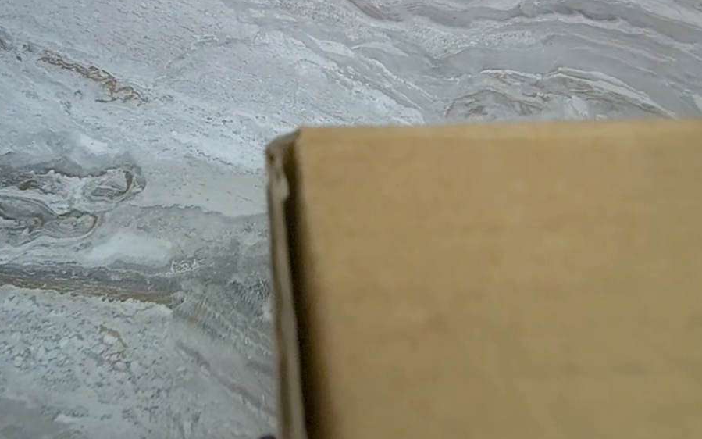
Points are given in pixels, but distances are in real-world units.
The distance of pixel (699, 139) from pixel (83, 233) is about 8.8 inches.
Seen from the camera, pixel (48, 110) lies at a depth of 10.2 inches.
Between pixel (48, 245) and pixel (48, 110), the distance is 3.3 inches.
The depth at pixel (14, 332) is 7.6 inches.
